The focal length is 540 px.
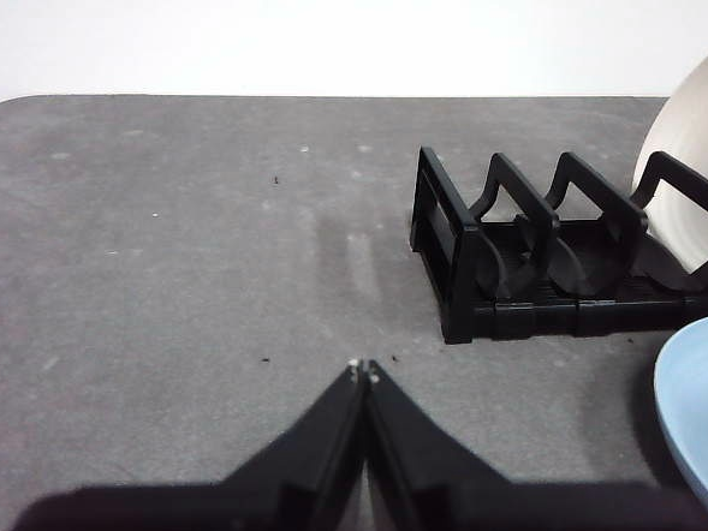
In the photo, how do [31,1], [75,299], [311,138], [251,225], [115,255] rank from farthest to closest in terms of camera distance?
[31,1]
[311,138]
[251,225]
[115,255]
[75,299]

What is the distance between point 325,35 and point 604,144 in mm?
377

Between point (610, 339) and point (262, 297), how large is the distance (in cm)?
21.7

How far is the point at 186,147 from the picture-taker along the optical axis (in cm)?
57.2

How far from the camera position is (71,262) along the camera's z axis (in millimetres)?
379

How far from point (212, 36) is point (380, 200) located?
0.386 m

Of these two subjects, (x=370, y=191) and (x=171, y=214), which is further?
(x=370, y=191)

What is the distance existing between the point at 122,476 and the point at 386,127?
50.3cm

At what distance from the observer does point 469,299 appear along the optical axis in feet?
1.012

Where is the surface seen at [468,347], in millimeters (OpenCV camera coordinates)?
(67, 48, 318)

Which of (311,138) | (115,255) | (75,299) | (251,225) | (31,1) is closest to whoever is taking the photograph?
(75,299)

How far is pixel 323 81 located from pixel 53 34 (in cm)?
34.0

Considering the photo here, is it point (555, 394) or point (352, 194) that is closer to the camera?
point (555, 394)

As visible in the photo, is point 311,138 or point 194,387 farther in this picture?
point 311,138

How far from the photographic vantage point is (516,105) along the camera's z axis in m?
0.748

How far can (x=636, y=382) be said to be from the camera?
0.299 m

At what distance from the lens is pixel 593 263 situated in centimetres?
38.3

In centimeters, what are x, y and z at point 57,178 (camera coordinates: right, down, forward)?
(-26.5, -7.8, 49.6)

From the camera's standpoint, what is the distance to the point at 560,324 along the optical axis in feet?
1.071

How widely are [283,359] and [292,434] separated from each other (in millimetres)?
213

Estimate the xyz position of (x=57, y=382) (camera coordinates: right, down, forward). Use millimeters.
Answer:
(-152, 60, 284)

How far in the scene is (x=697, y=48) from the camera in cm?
78.0

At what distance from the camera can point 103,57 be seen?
0.709 meters
